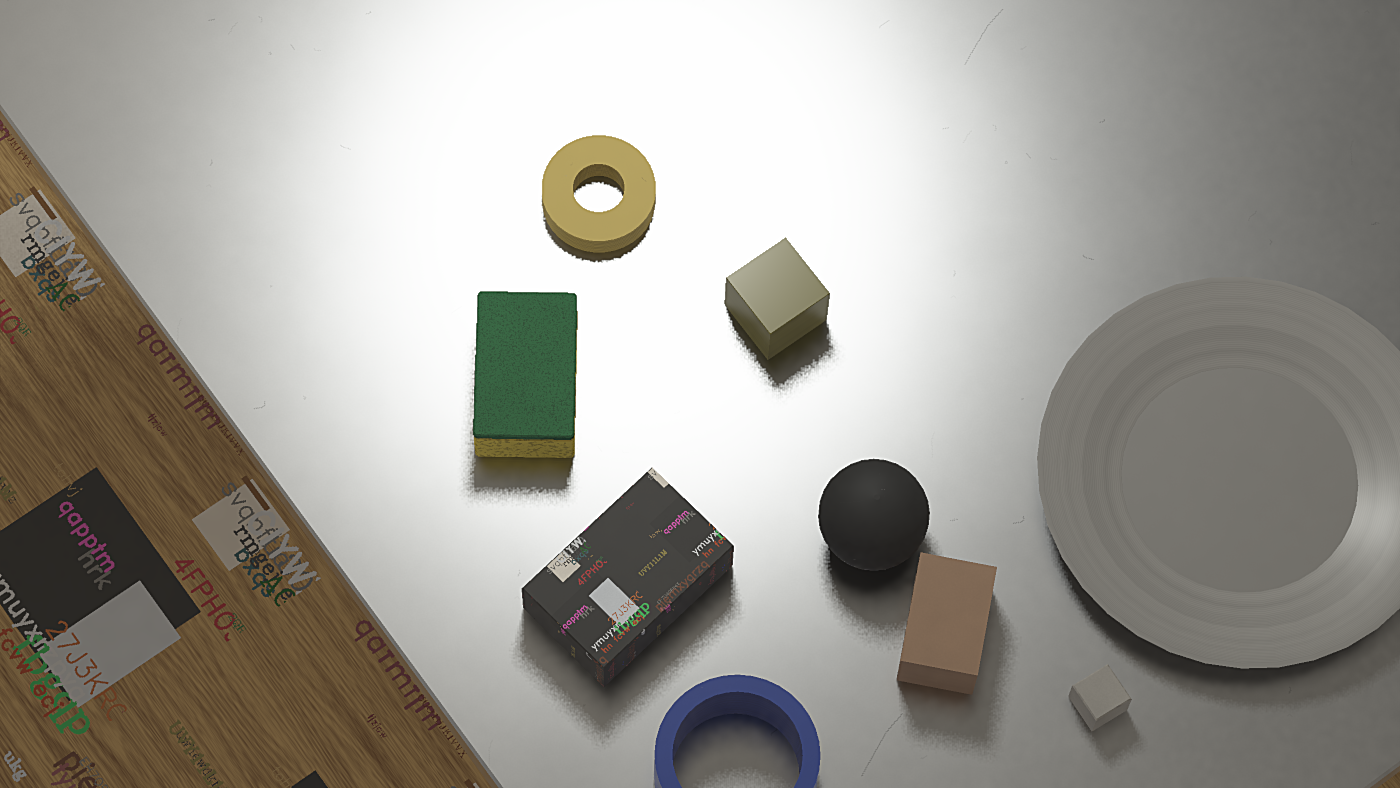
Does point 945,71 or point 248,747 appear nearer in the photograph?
point 945,71

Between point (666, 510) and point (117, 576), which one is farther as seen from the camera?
point (117, 576)

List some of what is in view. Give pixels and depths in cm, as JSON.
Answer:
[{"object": "cube", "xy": [1099, 697], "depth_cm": 250.5}, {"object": "ball", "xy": [873, 514], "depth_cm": 250.0}]

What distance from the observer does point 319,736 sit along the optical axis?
321.6 cm

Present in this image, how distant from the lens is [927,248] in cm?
262.8

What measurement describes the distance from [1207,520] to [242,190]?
0.629 meters

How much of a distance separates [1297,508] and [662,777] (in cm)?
42.8

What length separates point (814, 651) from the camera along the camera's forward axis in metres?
2.539

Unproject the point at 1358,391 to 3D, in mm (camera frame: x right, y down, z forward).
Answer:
(402, -2, 2589)

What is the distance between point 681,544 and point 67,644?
86.7 centimetres

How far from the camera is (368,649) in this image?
127.57 inches

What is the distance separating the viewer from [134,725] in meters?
3.217

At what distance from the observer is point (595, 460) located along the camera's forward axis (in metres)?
2.577

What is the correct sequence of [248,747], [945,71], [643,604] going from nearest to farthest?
1. [643,604]
2. [945,71]
3. [248,747]

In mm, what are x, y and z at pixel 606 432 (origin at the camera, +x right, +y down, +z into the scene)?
(-57, 23, 2583)

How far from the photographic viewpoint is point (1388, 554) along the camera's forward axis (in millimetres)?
2551

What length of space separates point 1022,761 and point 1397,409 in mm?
319

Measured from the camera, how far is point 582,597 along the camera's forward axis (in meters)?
2.505
